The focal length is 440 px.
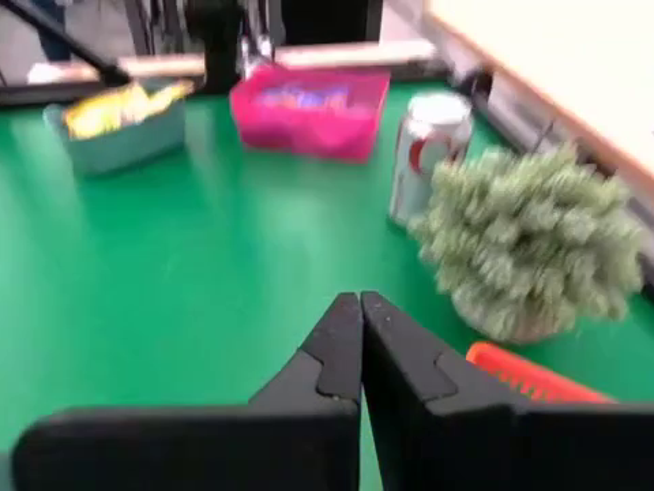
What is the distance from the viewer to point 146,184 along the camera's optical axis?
19.97 inches

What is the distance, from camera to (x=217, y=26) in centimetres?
63.9

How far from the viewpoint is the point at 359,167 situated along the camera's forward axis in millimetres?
537

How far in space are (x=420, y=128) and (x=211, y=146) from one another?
0.30 m

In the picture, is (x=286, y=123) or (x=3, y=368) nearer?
(x=3, y=368)

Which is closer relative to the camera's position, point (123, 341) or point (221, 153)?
point (123, 341)

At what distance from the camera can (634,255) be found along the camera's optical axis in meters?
0.29

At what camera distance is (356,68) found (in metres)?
0.77

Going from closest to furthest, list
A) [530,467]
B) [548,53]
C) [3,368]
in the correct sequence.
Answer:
[530,467] → [3,368] → [548,53]

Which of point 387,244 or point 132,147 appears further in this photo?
point 132,147

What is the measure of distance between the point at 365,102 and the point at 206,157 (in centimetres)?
23.0

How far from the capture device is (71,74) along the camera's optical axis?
0.74 meters

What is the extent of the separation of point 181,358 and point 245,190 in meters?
0.22

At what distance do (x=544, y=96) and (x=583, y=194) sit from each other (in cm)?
48.2

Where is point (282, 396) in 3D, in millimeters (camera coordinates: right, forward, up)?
(-6, 60, -20)

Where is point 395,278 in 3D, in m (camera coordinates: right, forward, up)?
(0.061, 0.401, -0.030)

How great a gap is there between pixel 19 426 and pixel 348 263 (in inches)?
10.98

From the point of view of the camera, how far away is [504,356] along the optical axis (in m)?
0.29

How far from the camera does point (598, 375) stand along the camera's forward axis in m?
0.34

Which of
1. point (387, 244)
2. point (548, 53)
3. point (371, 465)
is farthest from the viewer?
point (548, 53)

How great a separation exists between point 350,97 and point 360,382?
1.963 feet

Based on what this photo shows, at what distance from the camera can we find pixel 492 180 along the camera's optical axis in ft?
1.01

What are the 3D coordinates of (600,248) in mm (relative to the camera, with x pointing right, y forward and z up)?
(173, 287, -2)
